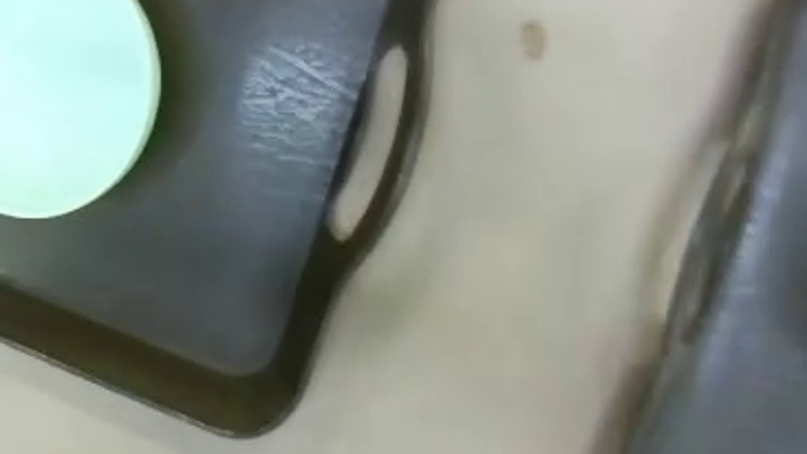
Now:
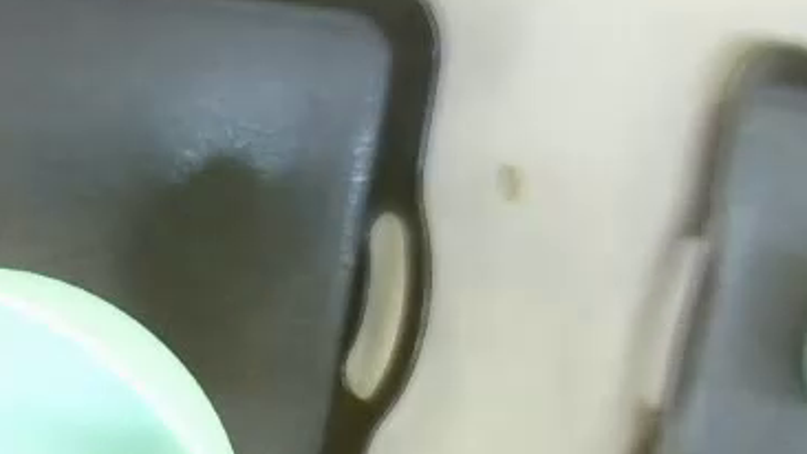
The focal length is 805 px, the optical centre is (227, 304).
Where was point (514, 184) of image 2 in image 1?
[538, 43]
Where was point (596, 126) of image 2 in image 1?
out of view
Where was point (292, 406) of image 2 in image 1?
[270, 242]
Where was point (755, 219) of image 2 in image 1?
[802, 135]
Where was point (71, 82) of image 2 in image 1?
out of view
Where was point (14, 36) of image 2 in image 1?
out of view
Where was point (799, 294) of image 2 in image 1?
out of view
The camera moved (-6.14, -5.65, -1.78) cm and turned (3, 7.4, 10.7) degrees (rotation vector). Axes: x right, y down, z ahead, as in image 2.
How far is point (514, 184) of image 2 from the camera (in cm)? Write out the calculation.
In image 1: (538, 43)
Lens distortion: too large to triangulate
Depth by eye ~ 34.3 cm
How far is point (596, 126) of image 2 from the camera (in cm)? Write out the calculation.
In image 1: out of view, so can't triangulate
Depth by eye ~ 33.1 cm
